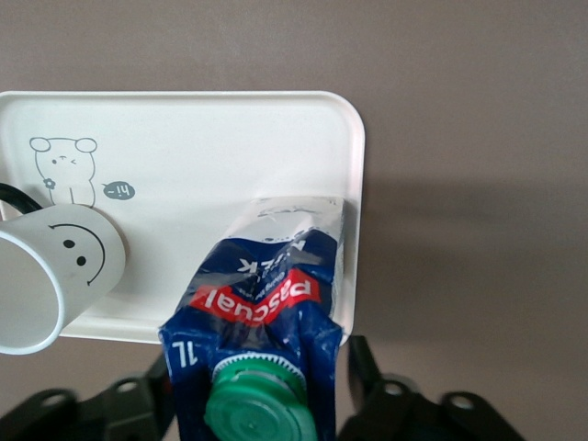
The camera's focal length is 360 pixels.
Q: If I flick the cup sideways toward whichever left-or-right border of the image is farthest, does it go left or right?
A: right
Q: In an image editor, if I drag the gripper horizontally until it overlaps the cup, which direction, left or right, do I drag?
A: left
